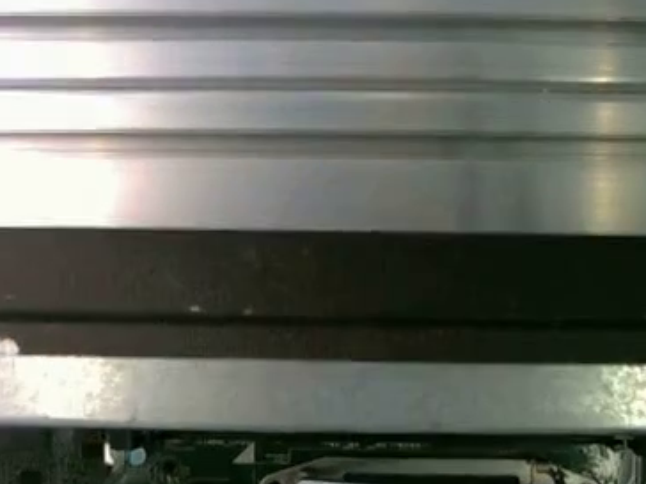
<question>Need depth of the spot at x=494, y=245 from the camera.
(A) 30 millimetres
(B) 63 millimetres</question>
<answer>B</answer>
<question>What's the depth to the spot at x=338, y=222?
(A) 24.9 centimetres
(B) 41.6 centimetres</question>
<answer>A</answer>
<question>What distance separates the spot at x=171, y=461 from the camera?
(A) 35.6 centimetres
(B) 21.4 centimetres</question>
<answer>B</answer>
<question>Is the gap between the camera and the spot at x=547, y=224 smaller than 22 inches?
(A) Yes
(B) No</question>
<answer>A</answer>
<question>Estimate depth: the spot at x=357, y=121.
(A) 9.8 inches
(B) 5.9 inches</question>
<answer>A</answer>
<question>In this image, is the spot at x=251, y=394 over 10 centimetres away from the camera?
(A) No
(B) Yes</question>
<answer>A</answer>
